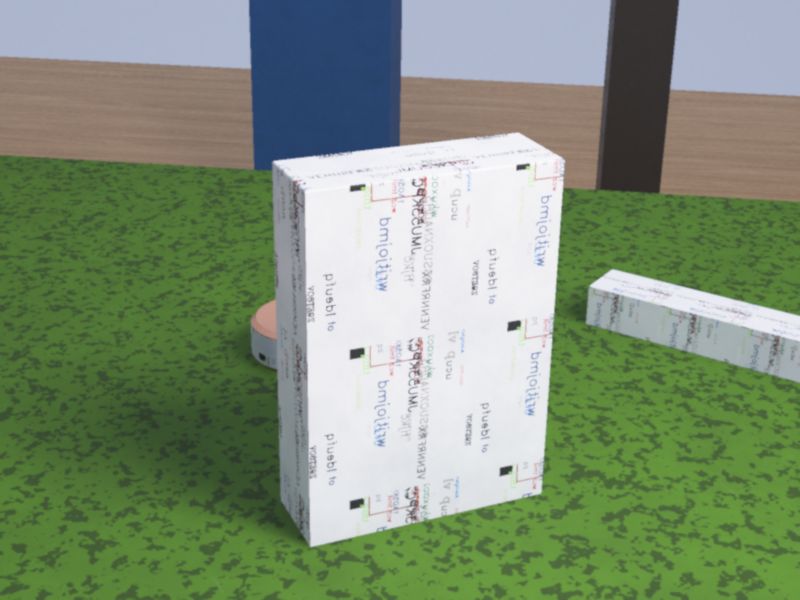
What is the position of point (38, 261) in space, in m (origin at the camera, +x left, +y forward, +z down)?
(0.344, 1.244, -0.037)

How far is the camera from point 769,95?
17.706 ft

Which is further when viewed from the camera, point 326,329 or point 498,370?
point 498,370

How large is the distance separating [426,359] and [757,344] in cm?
36.4

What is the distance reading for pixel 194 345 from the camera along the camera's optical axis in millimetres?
1085

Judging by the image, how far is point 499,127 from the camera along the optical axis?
16.131 ft

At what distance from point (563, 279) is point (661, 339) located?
153mm

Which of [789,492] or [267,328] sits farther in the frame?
[267,328]

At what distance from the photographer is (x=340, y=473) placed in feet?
2.662

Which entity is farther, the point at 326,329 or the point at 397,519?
the point at 397,519

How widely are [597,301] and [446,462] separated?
0.327 m

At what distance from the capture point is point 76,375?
1.033m

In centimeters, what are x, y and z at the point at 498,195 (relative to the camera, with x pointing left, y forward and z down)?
(-5.9, 77.9, -6.2)

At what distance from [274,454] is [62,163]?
711mm

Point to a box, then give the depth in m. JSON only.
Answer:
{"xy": [413, 330], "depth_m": 0.792}

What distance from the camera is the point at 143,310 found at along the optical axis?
3.761 ft

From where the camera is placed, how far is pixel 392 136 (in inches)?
143.23

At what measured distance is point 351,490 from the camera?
0.820 metres
